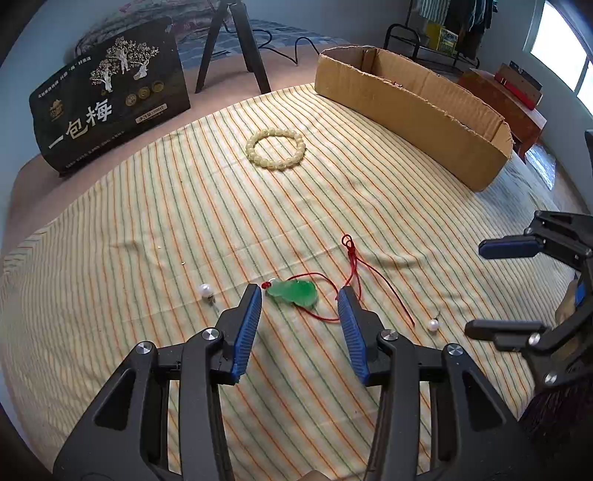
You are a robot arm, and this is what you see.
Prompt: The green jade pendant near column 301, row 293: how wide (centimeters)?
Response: 1.5 cm or so.

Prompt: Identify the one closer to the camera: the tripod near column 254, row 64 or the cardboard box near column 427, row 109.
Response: The cardboard box is nearer the lens.

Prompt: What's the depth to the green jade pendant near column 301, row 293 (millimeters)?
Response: Maybe 139 mm.

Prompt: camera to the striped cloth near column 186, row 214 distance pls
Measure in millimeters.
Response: About 167 mm.

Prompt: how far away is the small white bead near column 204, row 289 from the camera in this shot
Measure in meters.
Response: Depth: 0.134 m.

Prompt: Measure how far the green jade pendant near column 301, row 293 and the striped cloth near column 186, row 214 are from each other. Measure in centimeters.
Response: 10.9 cm

